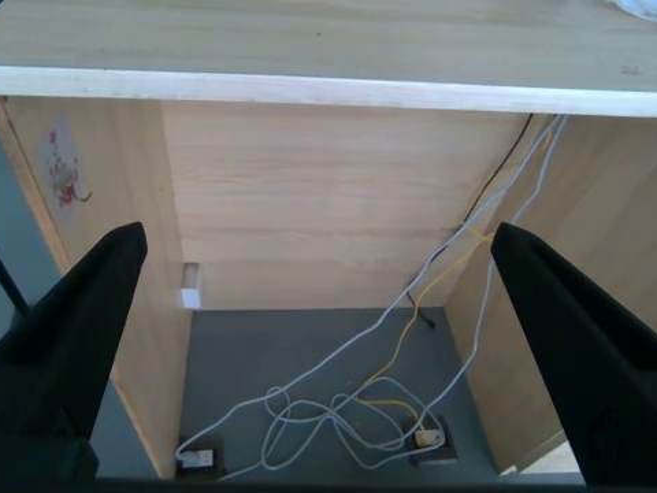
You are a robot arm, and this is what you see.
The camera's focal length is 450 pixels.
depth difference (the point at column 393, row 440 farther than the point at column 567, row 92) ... 0.841 metres
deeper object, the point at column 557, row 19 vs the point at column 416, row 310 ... the point at column 416, row 310
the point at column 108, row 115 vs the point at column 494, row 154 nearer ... the point at column 108, row 115
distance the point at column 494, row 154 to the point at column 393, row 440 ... 0.719 metres
